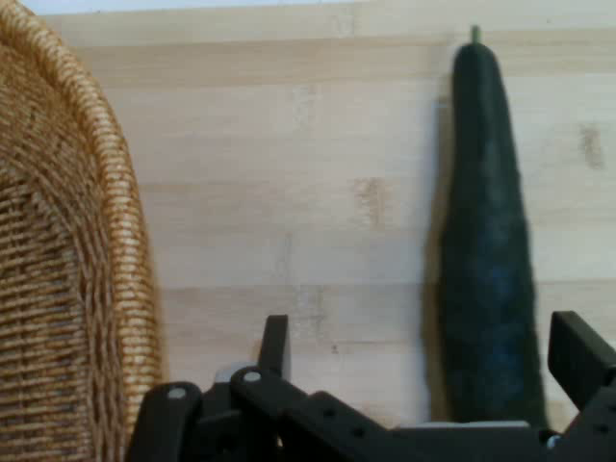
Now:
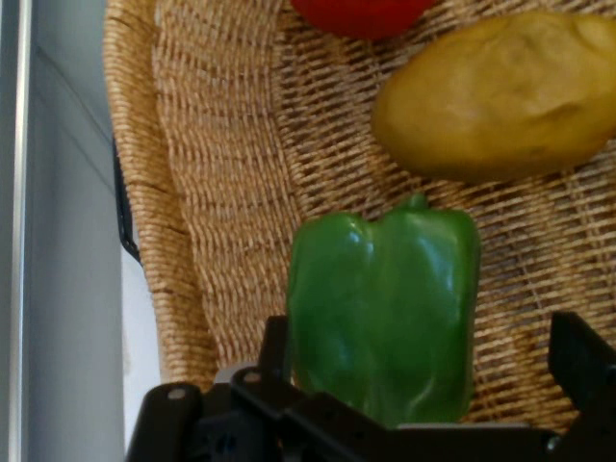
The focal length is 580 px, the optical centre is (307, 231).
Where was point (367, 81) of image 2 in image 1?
out of view
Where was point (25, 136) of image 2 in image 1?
out of view
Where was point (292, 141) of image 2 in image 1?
out of view
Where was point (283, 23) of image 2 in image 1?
out of view
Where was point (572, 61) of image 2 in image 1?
out of view
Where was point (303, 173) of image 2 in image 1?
out of view
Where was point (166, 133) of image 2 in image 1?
out of view
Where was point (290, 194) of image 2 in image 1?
out of view
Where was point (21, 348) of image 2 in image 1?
out of view
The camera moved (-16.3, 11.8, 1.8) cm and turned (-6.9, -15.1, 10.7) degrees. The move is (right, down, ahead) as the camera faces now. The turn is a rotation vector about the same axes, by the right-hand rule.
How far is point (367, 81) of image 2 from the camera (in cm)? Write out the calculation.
In image 1: out of view, so can't triangulate
Depth ≈ 27.6 cm
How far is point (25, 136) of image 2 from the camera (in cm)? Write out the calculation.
In image 1: out of view, so can't triangulate
Depth ≈ 44.4 cm
